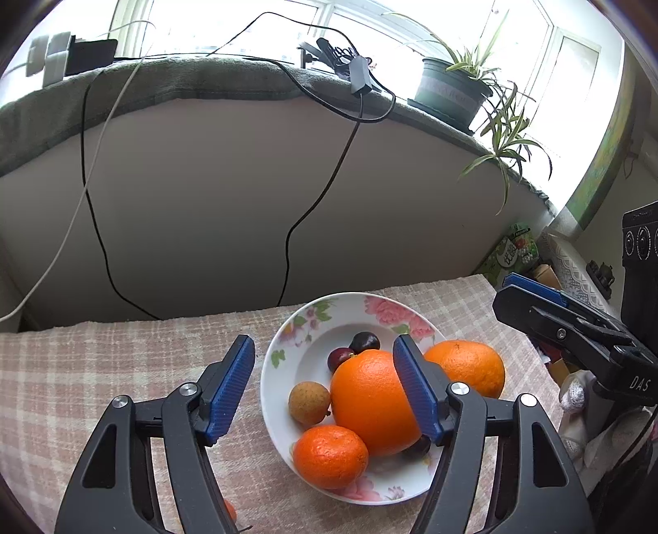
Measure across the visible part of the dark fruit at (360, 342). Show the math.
Real span ≈ 2.5 cm
Edges: (349, 345), (378, 338)
Span in pixels = √((378 − 349)² + (345 − 338)²) = 30 px
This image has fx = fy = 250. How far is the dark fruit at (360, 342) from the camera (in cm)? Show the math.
Depth = focal length × real span / span in pixels = 250 × 2.5 / 30 = 20.8 cm
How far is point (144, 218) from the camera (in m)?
0.226
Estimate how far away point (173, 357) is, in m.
0.168
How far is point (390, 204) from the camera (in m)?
0.375
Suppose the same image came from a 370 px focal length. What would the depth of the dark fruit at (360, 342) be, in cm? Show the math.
Depth = focal length × real span / span in pixels = 370 × 2.5 / 30 = 30.8 cm
